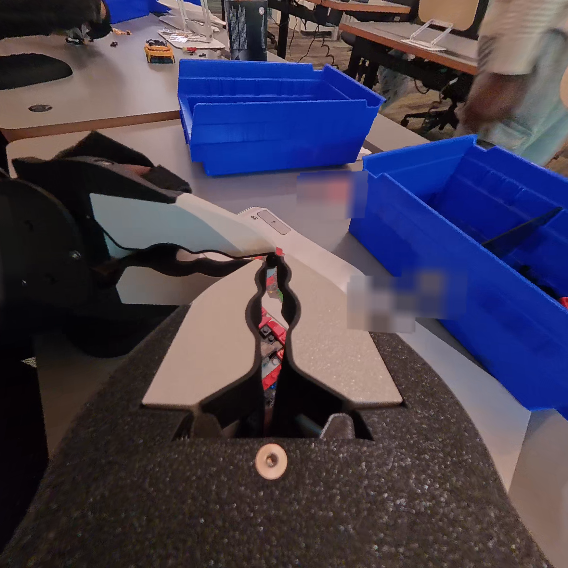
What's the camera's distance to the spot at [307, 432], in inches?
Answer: That's 7.9 inches.
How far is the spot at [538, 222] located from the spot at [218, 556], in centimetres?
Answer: Around 42.9 centimetres, point to point.
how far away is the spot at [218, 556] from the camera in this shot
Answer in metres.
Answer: Roughly 0.039 metres from the viewpoint.
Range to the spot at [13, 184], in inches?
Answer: That's 4.5 inches.
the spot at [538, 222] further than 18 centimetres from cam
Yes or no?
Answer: Yes.
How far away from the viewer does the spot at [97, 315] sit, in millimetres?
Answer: Depth: 156 millimetres.
